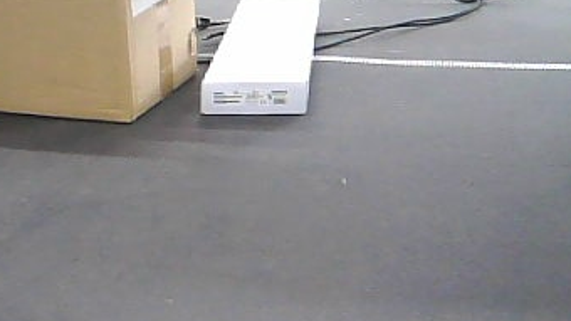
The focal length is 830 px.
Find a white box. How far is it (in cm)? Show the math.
Pixel: (259, 68)
Endpoints: (215, 52), (313, 52)
Size in the image = 313 - 215 = 98 px
Actual size ~ 13.8 cm
Distance from the camera = focal length * actual size / size in the image = 830 * 13.8 / 98 = 116.9 cm
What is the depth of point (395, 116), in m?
1.064
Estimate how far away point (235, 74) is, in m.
1.105
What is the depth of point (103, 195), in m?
0.896
